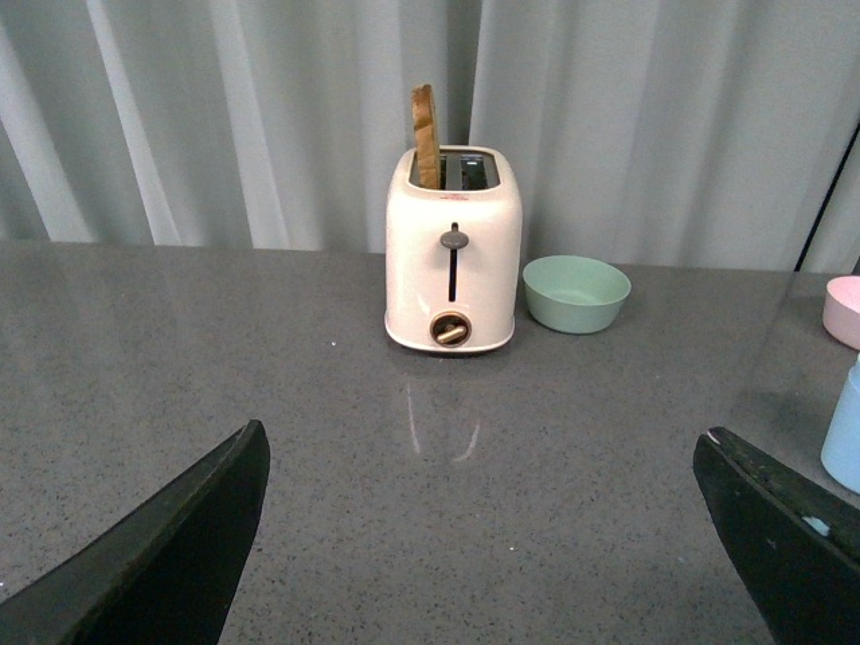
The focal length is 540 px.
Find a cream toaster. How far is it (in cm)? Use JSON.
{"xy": [452, 238], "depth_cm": 45.5}
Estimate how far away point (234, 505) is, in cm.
8.6
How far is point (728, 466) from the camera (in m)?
0.090
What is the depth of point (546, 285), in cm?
66.5
